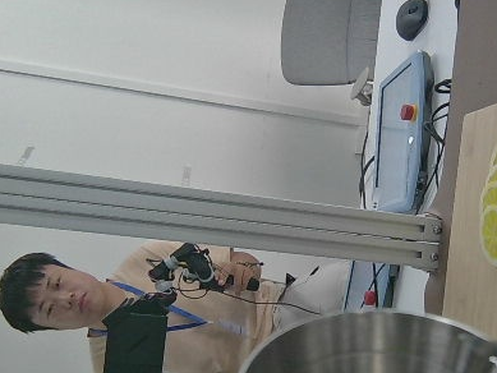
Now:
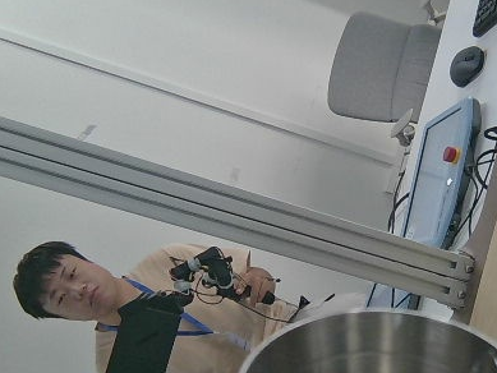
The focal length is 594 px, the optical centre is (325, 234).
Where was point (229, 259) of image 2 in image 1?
[206, 252]
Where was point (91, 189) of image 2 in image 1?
[41, 214]
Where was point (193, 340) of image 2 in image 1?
[188, 333]
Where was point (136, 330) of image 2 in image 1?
[125, 337]
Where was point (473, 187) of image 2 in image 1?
[434, 142]
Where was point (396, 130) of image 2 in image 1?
[356, 92]
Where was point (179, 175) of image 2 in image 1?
[129, 185]
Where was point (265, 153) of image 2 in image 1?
[228, 135]
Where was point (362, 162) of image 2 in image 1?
[327, 128]
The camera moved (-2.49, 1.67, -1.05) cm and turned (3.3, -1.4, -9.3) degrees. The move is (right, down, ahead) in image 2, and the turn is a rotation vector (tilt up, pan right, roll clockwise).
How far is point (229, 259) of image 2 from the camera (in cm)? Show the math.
In image 1: (206, 252)
Lens distortion: small
With the camera's turn undone = (206, 252) rotated by (-3.3, 1.4, 9.3) degrees = (217, 268)
Shift in x = 217 - 229 = -12 px
Pixels from centre = 217 - 325 = -108 px
Depth = (focal length · move right - pixels from centre · move ahead) / shift = (594 · (-2.49) - (-108) · (-1.05)) / (-12) = (-1479.06 - 113.4) / (-12) = -1592.46 / (-12) = 132.7 cm
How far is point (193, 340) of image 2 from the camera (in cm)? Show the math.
In image 1: (188, 333)
Lens distortion: small
With the camera's turn undone = (188, 333) rotated by (-3.3, 1.4, 9.3) degrees = (185, 345)
Shift in x = 185 - 193 = -8 px, too small to triangulate
Estimated depth ≈ 177.6 cm
